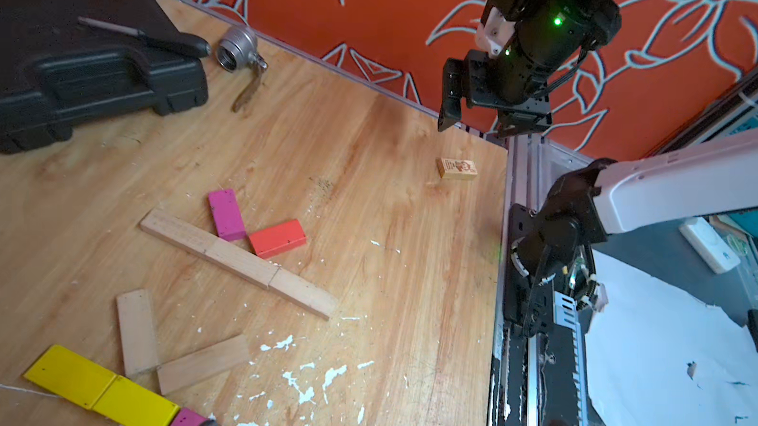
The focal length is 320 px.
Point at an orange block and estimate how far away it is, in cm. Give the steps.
Location: (271, 242)
Endpoints: (253, 248), (302, 230)
Size in the image = √((302 − 253)² + (248 − 230)²) = 52 px
Actual size ≈ 6.0 cm
Depth = focal length × actual size / size in the image = 320 × 6.0 / 52 = 36.9 cm
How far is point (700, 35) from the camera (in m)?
0.489
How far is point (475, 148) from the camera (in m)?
0.588
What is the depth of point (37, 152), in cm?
36.5
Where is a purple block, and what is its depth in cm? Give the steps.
Location: (223, 204)
Endpoints: (220, 190), (233, 240)
Size in the image = √((233 − 220)² + (240 − 190)²) = 52 px
Actual size ≈ 6.4 cm
Depth = focal length × actual size / size in the image = 320 × 6.4 / 52 = 39.4 cm
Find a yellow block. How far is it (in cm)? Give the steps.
Location: (134, 407)
Endpoints: (105, 391), (169, 424)
Size in the image = √((169 − 105)² + (424 − 391)²) = 72 px
Actual size ≈ 6.0 cm
Depth = focal length × actual size / size in the image = 320 × 6.0 / 72 = 26.7 cm
